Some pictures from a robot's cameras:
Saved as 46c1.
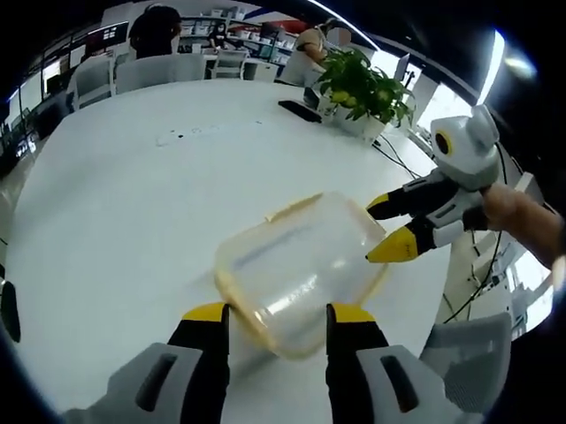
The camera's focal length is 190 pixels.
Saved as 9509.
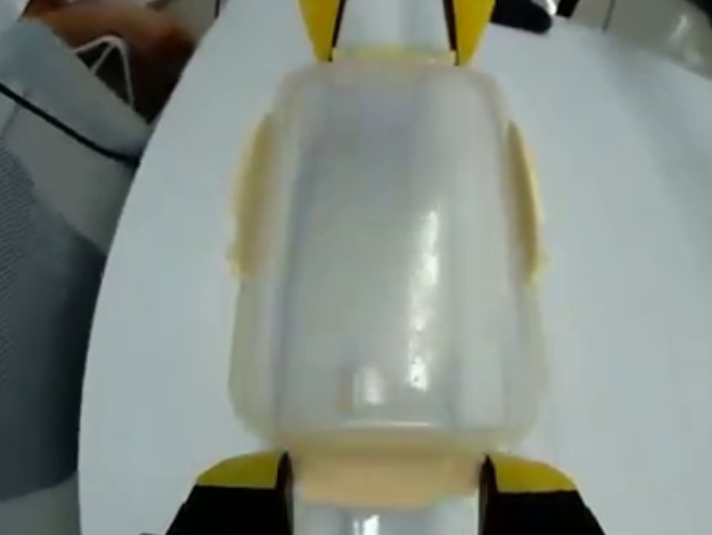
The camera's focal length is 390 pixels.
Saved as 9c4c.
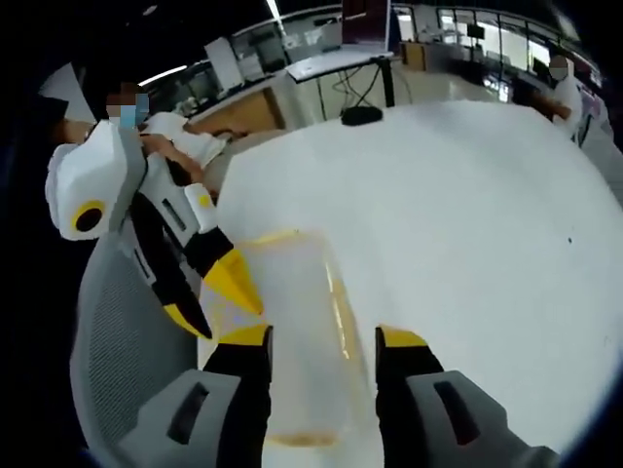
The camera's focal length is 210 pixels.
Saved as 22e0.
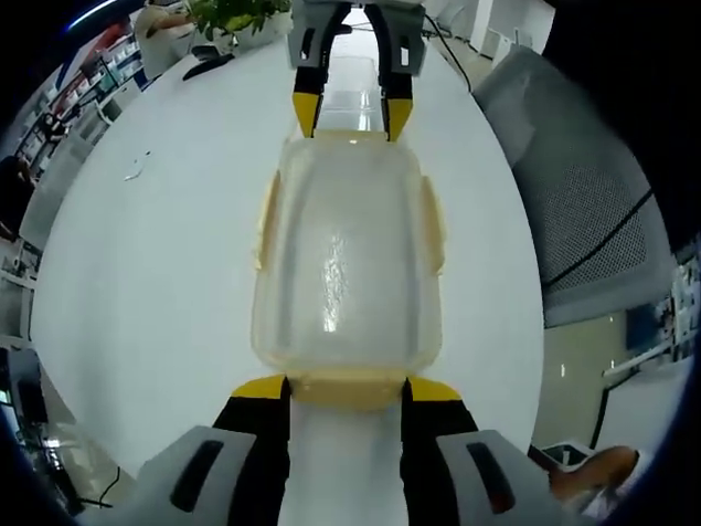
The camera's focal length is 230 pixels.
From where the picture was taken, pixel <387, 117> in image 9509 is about 20.6cm away.
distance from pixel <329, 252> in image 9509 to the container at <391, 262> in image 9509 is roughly 3.1cm
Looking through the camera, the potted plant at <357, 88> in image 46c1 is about 47.3cm away.
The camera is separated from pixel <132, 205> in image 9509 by 27.1cm.
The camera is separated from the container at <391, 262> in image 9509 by 18.5cm.
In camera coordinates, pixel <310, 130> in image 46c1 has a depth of 50.9cm.
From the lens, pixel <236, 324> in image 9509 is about 23.0cm away.
